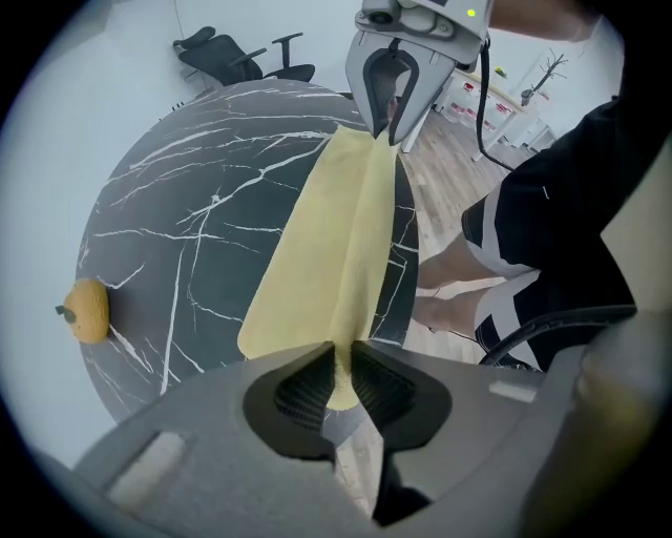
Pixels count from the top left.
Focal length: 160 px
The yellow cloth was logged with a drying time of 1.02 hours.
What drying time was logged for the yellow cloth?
The logged drying time was 1.02 hours.

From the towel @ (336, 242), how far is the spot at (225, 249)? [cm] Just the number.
10.5

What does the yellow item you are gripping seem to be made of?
It seems to be made of soft fabric.

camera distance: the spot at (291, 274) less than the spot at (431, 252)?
yes

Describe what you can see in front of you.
A yellow cloth lies across a dark, rounded table with white veining, held at one end by your gripper and with a second gripper at its far end. A small orange, pumpkin-like object sits near the table's left edge. Behind the table are a black office chair and a pale wall, and a person in black and grey shorts stands to the right.

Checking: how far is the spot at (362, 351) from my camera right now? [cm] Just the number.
9.1

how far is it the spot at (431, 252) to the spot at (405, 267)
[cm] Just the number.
93.0

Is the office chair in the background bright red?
No, it's black.

